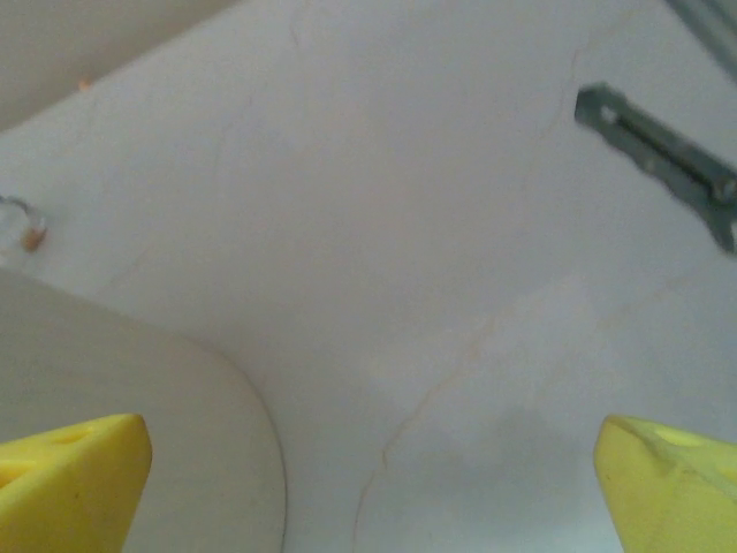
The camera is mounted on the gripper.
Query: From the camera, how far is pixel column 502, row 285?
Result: about 0.269 meters
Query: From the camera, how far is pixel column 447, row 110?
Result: about 0.318 meters
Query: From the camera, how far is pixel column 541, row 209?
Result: about 0.276 meters
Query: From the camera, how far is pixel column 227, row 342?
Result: about 0.312 meters
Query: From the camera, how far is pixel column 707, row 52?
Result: about 0.282 meters
